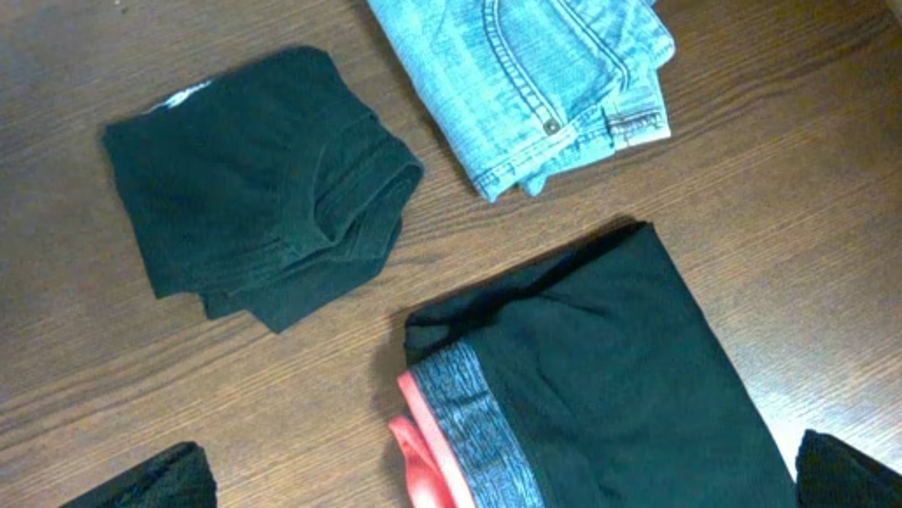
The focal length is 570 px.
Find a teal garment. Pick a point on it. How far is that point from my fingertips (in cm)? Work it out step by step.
Where the fingertips would meet: pixel (480, 475), depth ≈ 9.5 cm
Teal garment: pixel (267, 177), depth ≈ 33.7 cm
Forward = object depth - fingertip depth = 33.7 - 9.5 = 24.2 cm
Right of the fingertips ≈ -12.7 cm
Down from the fingertips ≈ -8.7 cm
Distance = √(forward² + right² + down²) = √(24.2² + (-12.7)² + (-8.7)²) = 28.7 cm
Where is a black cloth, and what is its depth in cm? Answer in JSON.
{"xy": [613, 381], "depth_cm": 33.7}
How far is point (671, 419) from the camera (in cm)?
33.6
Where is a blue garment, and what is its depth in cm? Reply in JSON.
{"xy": [531, 41], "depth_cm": 35.0}
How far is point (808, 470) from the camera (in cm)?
8.7
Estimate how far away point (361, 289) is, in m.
0.360
